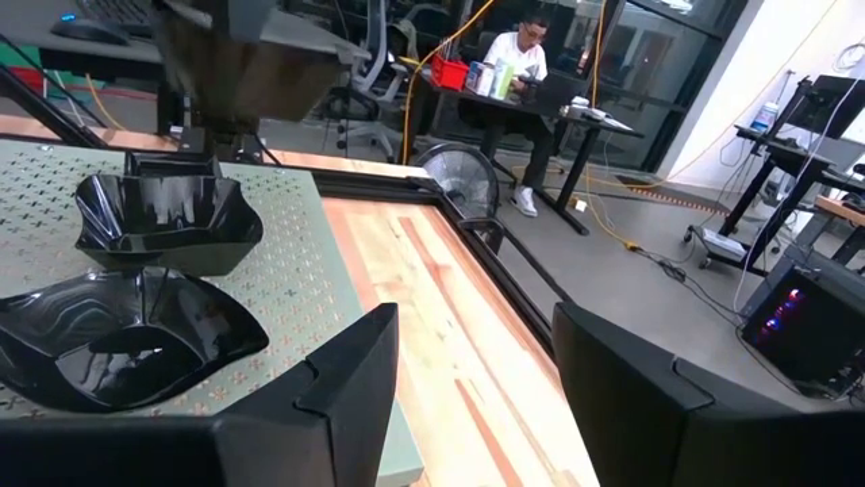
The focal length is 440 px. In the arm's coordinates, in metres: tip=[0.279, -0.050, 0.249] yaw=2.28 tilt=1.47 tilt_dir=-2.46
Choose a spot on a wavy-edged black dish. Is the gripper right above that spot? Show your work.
Wavy-edged black dish: at (115, 337)
Spot straight below the gripper: below the image
Offset right in the image ≈ -0.142 m
Offset up in the image ≈ 0.069 m
Image right, in the arm's axes = (cos(yaw), sin(yaw)) = (cos(2.28), sin(2.28)) = (-0.651, 0.759)
Image up, in the arm's axes = (-sin(yaw), cos(yaw)) = (-0.759, -0.651)
Move = offset right * image right + offset up * image up = -0.142 * (-0.651, 0.759) + 0.069 * (-0.759, -0.651) = (0.040, -0.153) m
New position = tip + move = (0.279, -0.050) + (0.040, -0.153) = (0.319, -0.203) m
Distance to move = sqrt(0.040^2 + (-0.153)^2) = 0.158 m
Lined up (within 0.02 m)? 0.158 >= 0.02, so no
